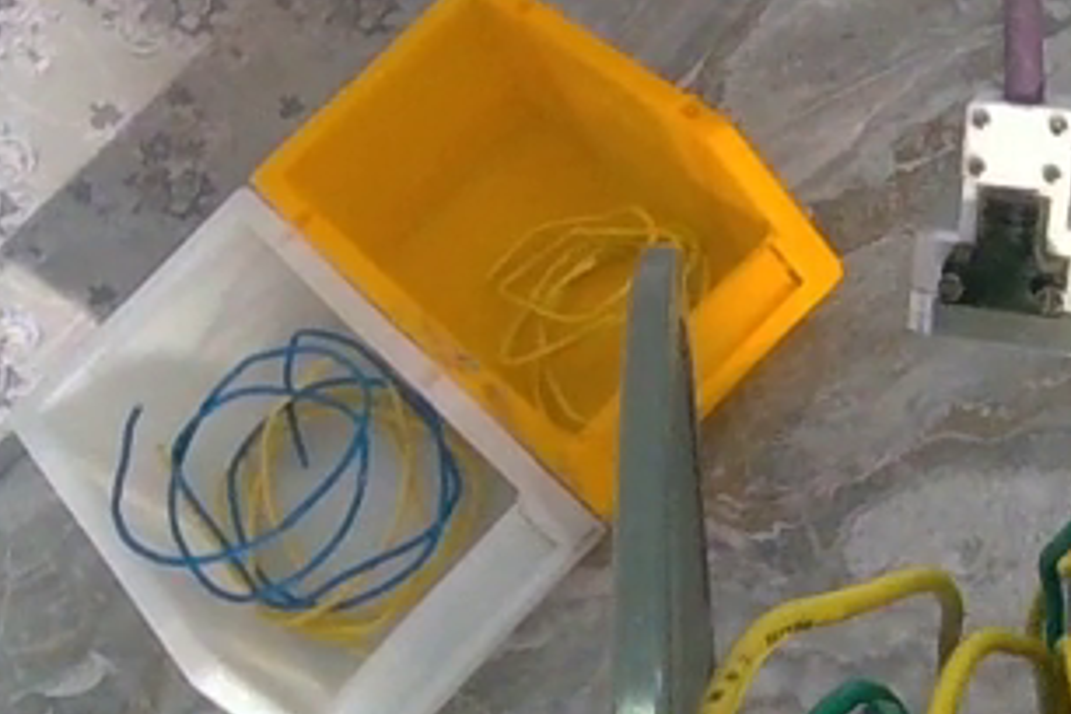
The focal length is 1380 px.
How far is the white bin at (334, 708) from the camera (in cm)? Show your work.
Physical size ≈ 12.0 cm
Edge pixels: (159, 633), (424, 353)
Size in pixels = √((424 - 159)² + (633 - 353)²) = 386 px
Distance = focal length × physical size / size in pixels = 1380 × 12.0 / 386 = 42.9 cm
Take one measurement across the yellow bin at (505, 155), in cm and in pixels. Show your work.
Physical size ≈ 12.2 cm
Edge pixels: (429, 351), (678, 90)
Size in pixels = √((678 - 429)² + (351 - 90)²) = 361 px
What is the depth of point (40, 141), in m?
0.538
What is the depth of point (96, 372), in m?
0.497
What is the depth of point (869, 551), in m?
0.453
